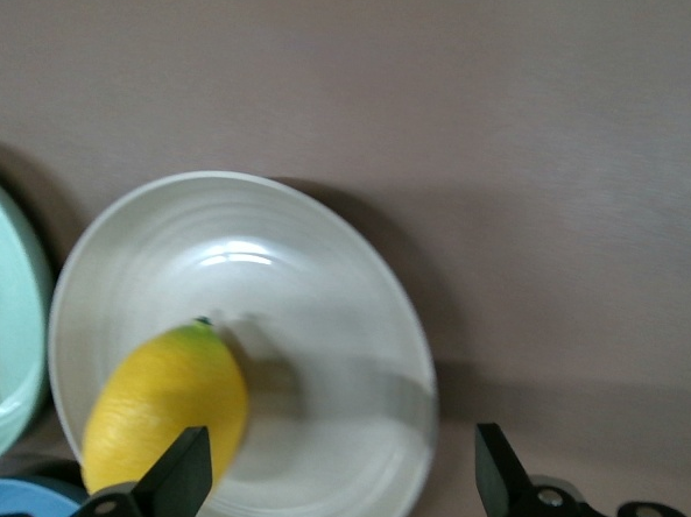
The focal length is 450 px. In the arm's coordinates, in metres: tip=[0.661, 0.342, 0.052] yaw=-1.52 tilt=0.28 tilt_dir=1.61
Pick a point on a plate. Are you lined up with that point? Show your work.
Plate: pixel (314, 301)
Where the gripper would land: (375, 387)
Error right in the image ≈ -0.029 m
Error up in the image ≈ 0.039 m
Image right, in the arm's axes = (cos(yaw), sin(yaw)) = (cos(-1.52), sin(-1.52)) = (0.051, -0.999)
Image up, in the arm's axes = (-sin(yaw), cos(yaw)) = (0.999, 0.051)
Move = error right · image right + error up · image up = -0.029 · (0.051, -0.999) + 0.039 · (0.999, 0.051) = (0.037, 0.031) m
Target = tip + move = (0.661, 0.342) + (0.037, 0.031) = (0.698, 0.373) m
Distance to move = √(0.037² + 0.031²) = 0.048 m
Lined up (within 0.02 m)? 0.048 ≥ 0.02, so no
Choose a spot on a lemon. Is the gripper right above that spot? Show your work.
Lemon: pixel (162, 410)
Where the gripper would land: (375, 387)
Error right in the image ≈ -0.077 m
Error up in the image ≈ 0.001 m
Image right, in the arm's axes = (cos(yaw), sin(yaw)) = (cos(-1.52), sin(-1.52)) = (0.051, -0.999)
Image up, in the arm's axes = (-sin(yaw), cos(yaw)) = (0.999, 0.051)
Move = error right · image right + error up · image up = -0.077 · (0.051, -0.999) + 0.001 · (0.999, 0.051) = (-0.003, 0.077) m
Target = tip + move = (0.661, 0.342) + (-0.003, 0.077) = (0.658, 0.419) m
Distance to move = √((-0.003)² + 0.077²) = 0.077 m
Lined up (within 0.02 m)? 0.077 ≥ 0.02, so no
